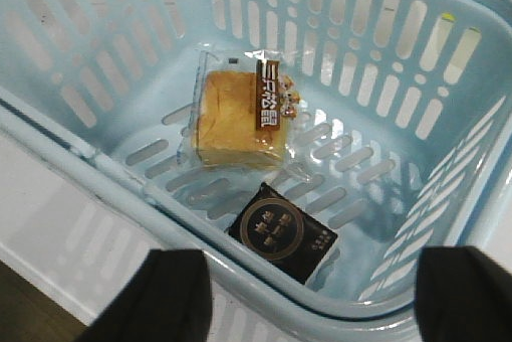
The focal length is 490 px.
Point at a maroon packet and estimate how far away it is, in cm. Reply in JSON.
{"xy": [272, 227], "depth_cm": 37.3}
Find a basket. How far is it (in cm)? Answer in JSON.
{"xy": [431, 69], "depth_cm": 35.4}
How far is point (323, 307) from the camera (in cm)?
20.1
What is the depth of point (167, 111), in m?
0.45
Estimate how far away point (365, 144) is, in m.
0.44
